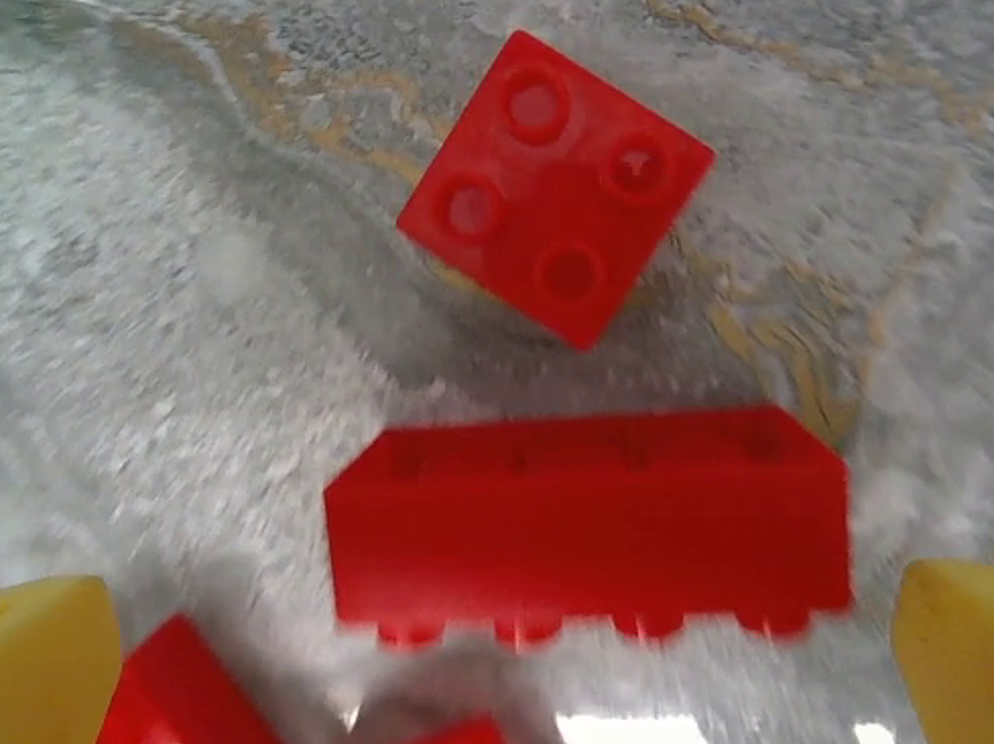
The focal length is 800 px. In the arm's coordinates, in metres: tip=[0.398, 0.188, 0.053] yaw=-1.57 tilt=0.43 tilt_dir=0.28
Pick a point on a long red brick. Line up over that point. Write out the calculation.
Long red brick: pixel (586, 519)
Going straight down, the gripper lands at: (509, 593)
Gap right in the picture ≈ 0.009 m
Gap up in the picture ≈ 0.010 m
Picture right, in the arm's axes = (cos(yaw), sin(yaw)) = (cos(-1.57), sin(-1.57)) = (0.001, -1.000)
Picture up, in the arm's axes = (-sin(yaw), cos(yaw)) = (1.000, 0.001)
Move = gap right · picture right + gap up · picture up = 0.009 · (0.001, -1.000) + 0.010 · (1.000, 0.001) = (0.010, -0.009) m
New position = tip + move = (0.398, 0.188) + (0.010, -0.009) = (0.408, 0.179) m
Length of the move = √(0.010² + (-0.009)²) = 0.013 m
Lined up already (within 0.02 m)? 0.013 < 0.02, so yes
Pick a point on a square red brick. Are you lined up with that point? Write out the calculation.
Square red brick: pixel (555, 188)
Going straight down, the gripper lands at: (509, 593)
Gap right in the picture ≈ 0.006 m
Gap up in the picture ≈ 0.051 m
Picture right, in the arm's axes = (cos(yaw), sin(yaw)) = (cos(-1.57), sin(-1.57)) = (0.001, -1.000)
Picture up, in the arm's axes = (-sin(yaw), cos(yaw)) = (1.000, 0.001)
Move = gap right · picture right + gap up · picture up = 0.006 · (0.001, -1.000) + 0.051 · (1.000, 0.001) = (0.051, -0.006) m
New position = tip + move = (0.398, 0.188) + (0.051, -0.006) = (0.449, 0.182) m
Length of the move = √(0.051² + (-0.006)²) = 0.051 m
Lined up (within 0.02 m)? 0.051 ≥ 0.02, so no
